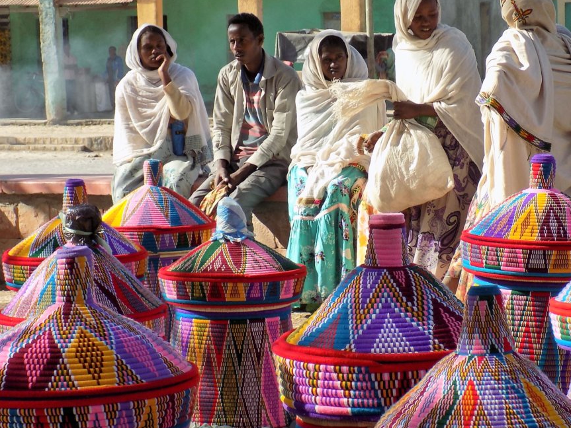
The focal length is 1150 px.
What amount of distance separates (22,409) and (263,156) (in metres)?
5.09

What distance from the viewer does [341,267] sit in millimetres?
6870

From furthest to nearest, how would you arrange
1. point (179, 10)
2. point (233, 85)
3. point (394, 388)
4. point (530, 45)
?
1. point (179, 10)
2. point (233, 85)
3. point (530, 45)
4. point (394, 388)

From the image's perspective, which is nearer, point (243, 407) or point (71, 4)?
point (243, 407)

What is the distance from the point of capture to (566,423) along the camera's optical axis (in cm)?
211

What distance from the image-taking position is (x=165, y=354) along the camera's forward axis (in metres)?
2.60

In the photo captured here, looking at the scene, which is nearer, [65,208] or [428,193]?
[65,208]

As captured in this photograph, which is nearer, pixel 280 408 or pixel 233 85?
pixel 280 408

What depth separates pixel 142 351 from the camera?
2557mm

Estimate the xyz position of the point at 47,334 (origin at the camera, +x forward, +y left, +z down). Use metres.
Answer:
(2.54, 0.52, 0.27)

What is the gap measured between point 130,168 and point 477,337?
5942 millimetres

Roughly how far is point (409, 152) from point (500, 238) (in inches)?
90.5

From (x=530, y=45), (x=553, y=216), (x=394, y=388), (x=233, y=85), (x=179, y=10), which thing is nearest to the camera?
(x=394, y=388)

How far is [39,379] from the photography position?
8.05 ft

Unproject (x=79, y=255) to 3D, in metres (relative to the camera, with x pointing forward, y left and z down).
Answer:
(2.60, 0.47, 0.09)

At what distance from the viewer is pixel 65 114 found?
2305cm

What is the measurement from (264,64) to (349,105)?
1837 mm

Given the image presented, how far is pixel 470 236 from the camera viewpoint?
12.8ft

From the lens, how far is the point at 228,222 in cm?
444

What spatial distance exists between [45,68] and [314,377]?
20936 mm

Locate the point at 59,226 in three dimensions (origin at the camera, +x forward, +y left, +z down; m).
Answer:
(4.54, 0.89, 0.05)

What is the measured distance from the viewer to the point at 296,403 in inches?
110

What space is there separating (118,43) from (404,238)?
22.4 m
